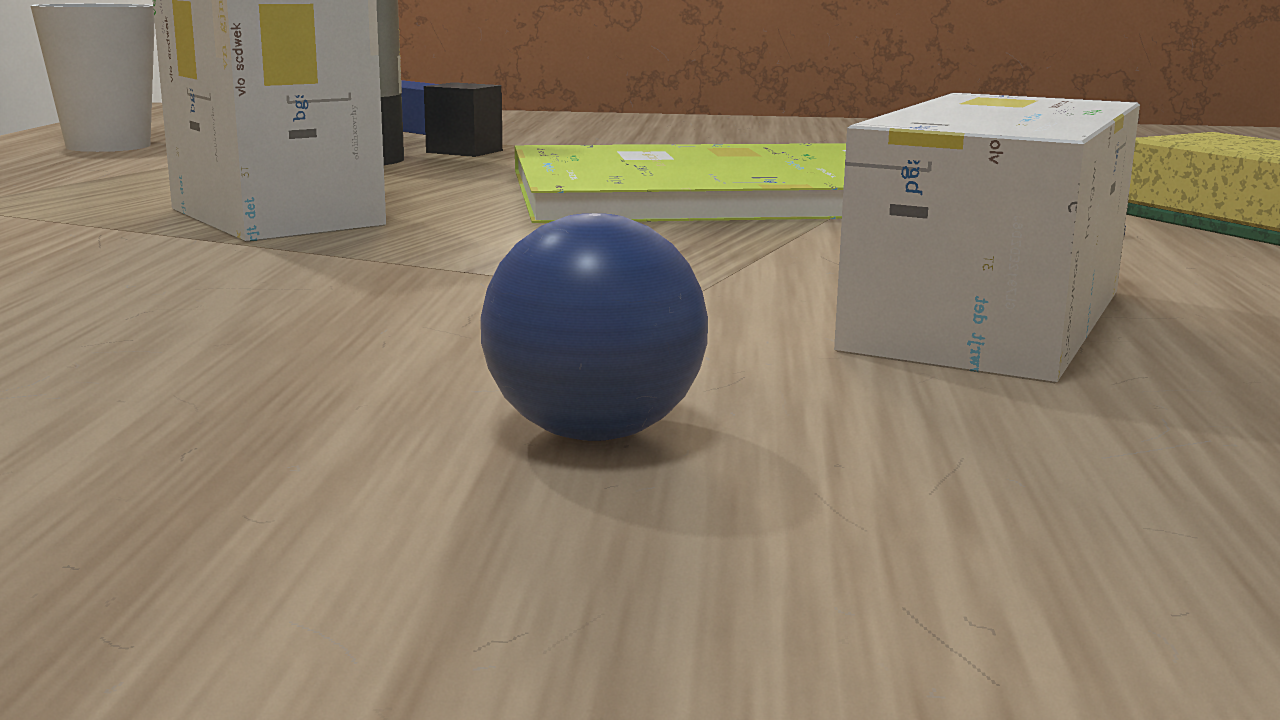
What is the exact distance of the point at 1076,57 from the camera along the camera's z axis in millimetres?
1132

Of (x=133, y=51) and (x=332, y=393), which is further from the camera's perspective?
(x=133, y=51)

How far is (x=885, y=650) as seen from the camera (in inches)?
9.02

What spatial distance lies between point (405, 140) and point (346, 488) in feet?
2.027

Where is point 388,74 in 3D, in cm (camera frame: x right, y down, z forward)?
(-14.7, -16.7, 76.0)

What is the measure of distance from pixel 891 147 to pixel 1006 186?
0.116 feet

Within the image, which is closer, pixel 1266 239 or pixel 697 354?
pixel 697 354

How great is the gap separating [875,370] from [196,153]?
0.346 metres

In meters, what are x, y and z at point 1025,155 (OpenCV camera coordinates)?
(0.109, -0.058, 0.366)

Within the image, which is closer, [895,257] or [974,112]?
[895,257]

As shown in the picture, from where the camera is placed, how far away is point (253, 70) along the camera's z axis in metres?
0.538

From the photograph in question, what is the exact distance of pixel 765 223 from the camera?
2.003ft

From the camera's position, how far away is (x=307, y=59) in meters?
0.551

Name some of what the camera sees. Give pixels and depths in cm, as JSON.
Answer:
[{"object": "ball", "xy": [594, 327], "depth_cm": 29.7}, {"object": "block", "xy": [463, 119], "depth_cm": 80.6}]

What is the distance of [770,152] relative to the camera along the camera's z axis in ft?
2.414

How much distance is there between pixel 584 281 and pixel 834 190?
0.346 metres

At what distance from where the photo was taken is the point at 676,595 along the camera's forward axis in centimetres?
24.8

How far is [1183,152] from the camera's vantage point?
61.1cm
